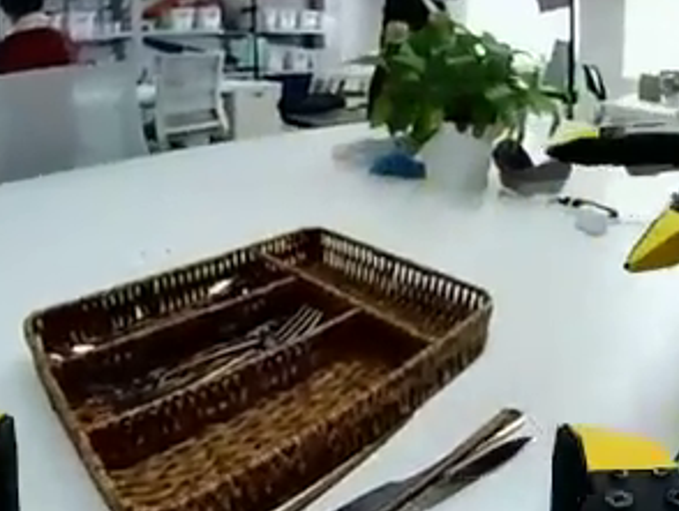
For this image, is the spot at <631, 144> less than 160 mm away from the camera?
Nope

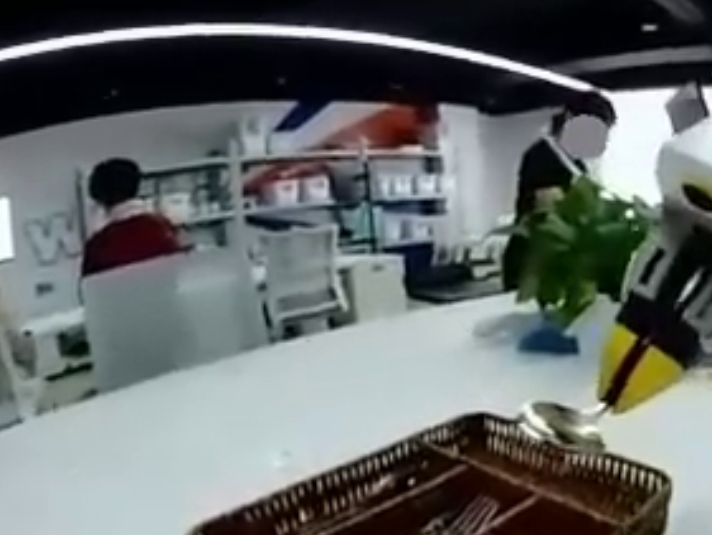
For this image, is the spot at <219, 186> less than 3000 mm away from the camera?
Nope

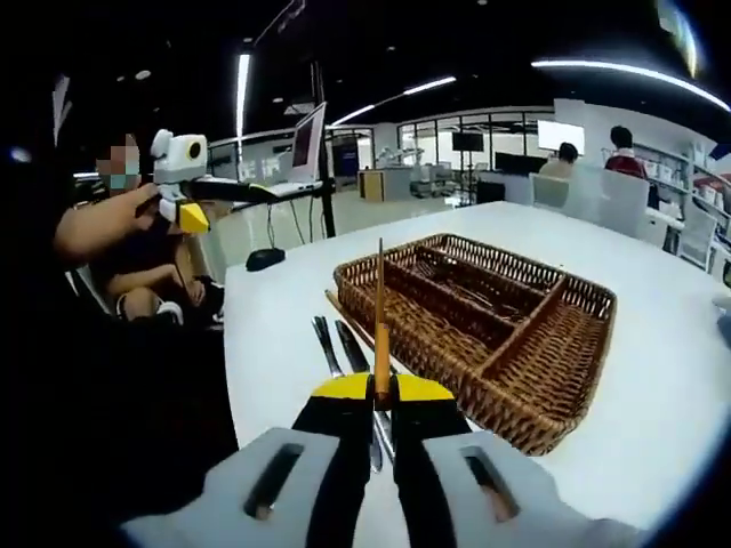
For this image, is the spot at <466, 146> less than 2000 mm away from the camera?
Nope

